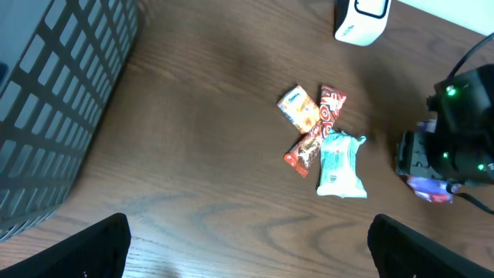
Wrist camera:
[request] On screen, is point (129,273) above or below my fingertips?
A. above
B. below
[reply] B. below
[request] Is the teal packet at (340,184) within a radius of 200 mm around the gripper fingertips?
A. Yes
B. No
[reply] B. No
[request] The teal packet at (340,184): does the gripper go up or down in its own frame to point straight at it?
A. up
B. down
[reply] B. down
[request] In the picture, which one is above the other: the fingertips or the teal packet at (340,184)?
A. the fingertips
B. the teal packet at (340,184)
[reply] B. the teal packet at (340,184)
